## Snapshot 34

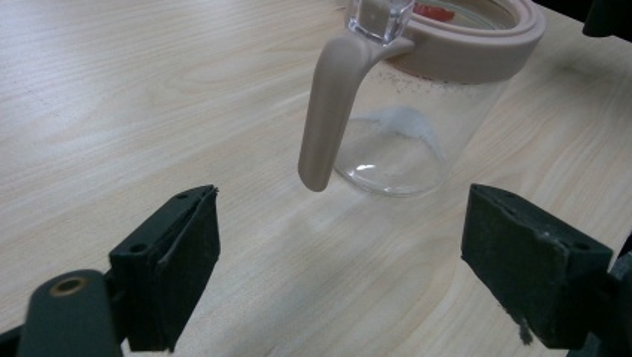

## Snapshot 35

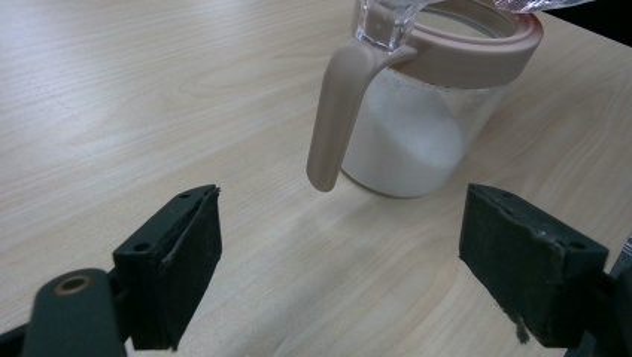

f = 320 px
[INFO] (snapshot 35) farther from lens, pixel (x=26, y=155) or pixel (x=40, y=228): Pixel (x=26, y=155)
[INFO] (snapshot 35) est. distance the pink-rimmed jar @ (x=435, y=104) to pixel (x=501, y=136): 13.4cm
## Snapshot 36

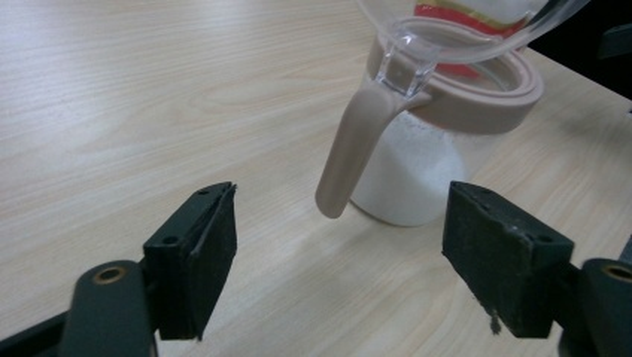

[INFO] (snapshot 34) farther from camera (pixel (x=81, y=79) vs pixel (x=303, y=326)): Pixel (x=81, y=79)
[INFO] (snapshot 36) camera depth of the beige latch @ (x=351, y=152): 13.4cm
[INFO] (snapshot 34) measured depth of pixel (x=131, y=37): 25.3cm
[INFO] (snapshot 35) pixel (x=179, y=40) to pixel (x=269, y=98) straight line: 10.9cm
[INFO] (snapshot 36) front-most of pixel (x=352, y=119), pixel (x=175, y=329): Pixel (x=175, y=329)
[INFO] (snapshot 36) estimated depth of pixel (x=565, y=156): 28.5cm
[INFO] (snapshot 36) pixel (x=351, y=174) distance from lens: 14.1cm
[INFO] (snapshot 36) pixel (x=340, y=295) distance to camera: 16.1cm
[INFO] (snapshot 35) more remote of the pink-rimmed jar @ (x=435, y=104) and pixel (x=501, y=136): Pixel (x=501, y=136)
